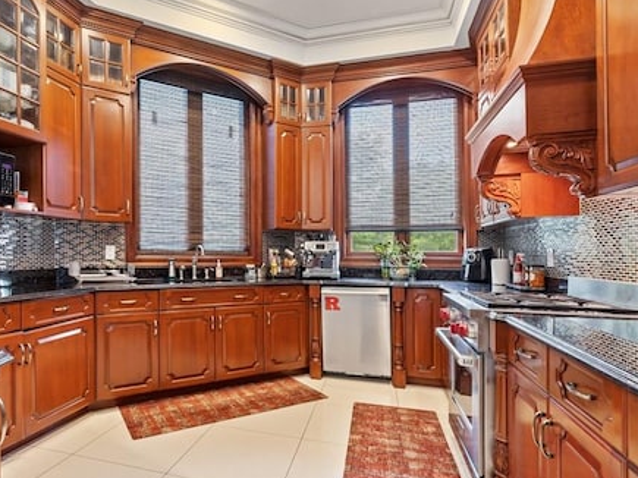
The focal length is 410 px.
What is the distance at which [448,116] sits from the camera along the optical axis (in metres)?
4.13

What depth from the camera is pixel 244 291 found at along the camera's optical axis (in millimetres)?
3392

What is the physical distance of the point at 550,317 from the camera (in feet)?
6.11

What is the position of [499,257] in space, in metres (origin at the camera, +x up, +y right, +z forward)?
(-0.16, 1.55, 3.85)

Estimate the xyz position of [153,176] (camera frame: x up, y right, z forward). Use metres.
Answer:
(0.56, -1.51, 3.50)

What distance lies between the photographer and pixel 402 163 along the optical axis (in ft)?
13.7

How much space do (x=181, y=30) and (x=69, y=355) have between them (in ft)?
8.87

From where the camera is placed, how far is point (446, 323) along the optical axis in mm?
2893

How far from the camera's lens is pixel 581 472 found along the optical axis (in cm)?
126

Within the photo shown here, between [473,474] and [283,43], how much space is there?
12.0 ft

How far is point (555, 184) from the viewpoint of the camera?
254 cm

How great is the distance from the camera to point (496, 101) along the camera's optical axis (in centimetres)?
206

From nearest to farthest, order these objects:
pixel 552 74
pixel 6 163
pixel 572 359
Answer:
pixel 572 359 < pixel 552 74 < pixel 6 163

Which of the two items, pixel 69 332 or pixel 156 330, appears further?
pixel 156 330

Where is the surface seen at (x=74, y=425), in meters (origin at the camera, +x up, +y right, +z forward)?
(-1.24, -1.62, 2.49)

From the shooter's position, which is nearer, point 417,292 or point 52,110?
point 52,110

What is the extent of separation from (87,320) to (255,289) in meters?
1.35

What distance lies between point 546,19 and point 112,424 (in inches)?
126

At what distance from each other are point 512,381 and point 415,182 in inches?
102

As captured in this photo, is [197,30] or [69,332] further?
[197,30]

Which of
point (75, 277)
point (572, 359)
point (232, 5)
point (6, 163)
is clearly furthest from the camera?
point (232, 5)

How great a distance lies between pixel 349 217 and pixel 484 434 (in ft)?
8.34

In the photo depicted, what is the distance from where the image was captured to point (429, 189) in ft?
13.6
